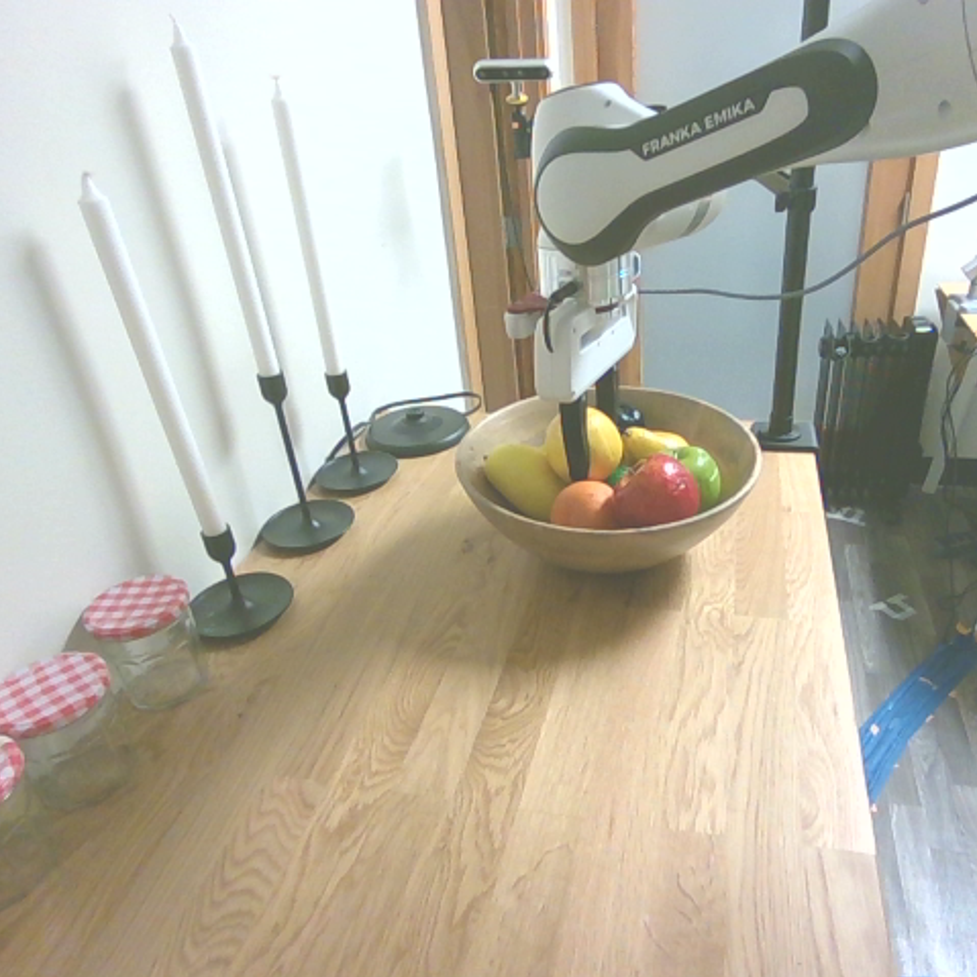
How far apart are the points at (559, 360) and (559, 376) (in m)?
0.01
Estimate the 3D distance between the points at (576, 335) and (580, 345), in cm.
2.1
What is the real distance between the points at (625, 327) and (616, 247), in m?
0.24
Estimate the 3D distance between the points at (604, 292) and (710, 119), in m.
0.23
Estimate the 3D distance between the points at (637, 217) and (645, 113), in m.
0.14
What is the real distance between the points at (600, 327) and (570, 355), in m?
0.09
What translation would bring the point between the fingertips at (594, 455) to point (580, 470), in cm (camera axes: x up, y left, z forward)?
-1.6, 1.7, -4.3
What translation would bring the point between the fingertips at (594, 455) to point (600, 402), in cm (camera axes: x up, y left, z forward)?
5.7, -0.7, 1.6
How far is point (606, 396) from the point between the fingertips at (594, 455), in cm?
6.5
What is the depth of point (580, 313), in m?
0.71
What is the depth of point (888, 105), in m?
0.48
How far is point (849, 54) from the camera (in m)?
0.47
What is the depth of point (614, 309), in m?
0.76
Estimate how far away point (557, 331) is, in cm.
69.4
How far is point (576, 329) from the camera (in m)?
0.70
